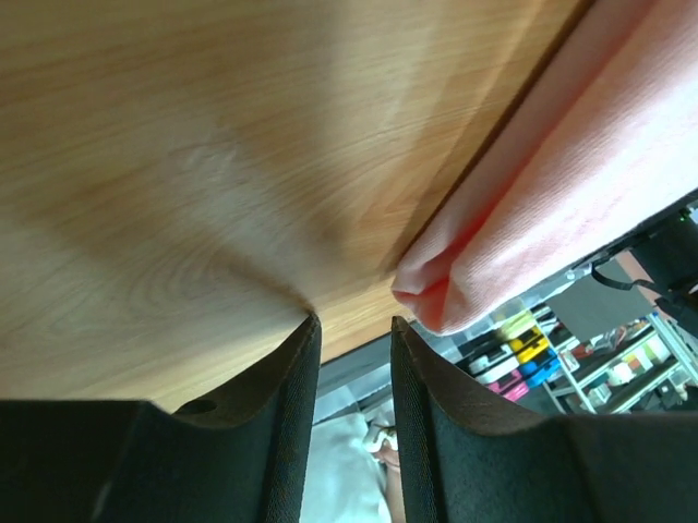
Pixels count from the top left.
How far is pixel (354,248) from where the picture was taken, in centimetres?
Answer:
Seen from the camera, pixel (354,248) lies at a depth of 10.9 centimetres.
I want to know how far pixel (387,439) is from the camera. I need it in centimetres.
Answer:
The camera sees pixel (387,439) at a depth of 101.4 centimetres.
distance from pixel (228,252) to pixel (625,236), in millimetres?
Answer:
Straight-line distance, pixel (228,252) to pixel (625,236): 465 millimetres.
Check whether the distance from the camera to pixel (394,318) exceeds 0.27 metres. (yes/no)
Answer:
no
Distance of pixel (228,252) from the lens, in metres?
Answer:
Pixel (228,252) is at a depth of 0.079 metres.
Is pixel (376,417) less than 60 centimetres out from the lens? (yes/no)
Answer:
no
